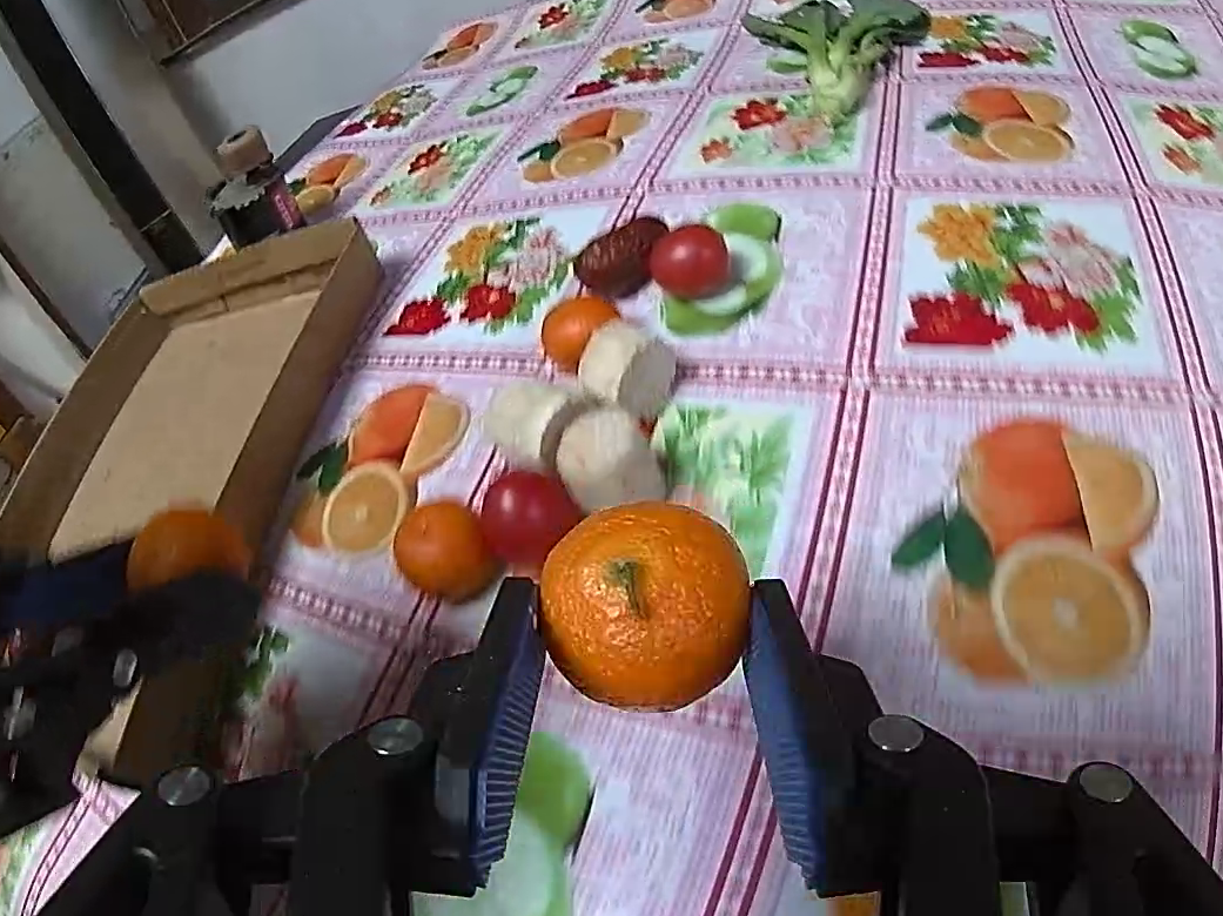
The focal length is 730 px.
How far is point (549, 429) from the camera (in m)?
0.23
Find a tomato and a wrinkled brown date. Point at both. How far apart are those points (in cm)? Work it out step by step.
Tomato: pixel (687, 258), depth ≈ 27.8 cm
Wrinkled brown date: pixel (609, 269), depth ≈ 29.7 cm
Offset in the image plane ≈ 3.1 cm
Depth offset = 29.7 - 27.8 = 1.9 cm
Straight-line distance = √(offset in the image plane² + depth offset²) = √(3.1² + 1.9²) = 3.6 cm
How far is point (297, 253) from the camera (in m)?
0.38
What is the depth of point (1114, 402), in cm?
20.1
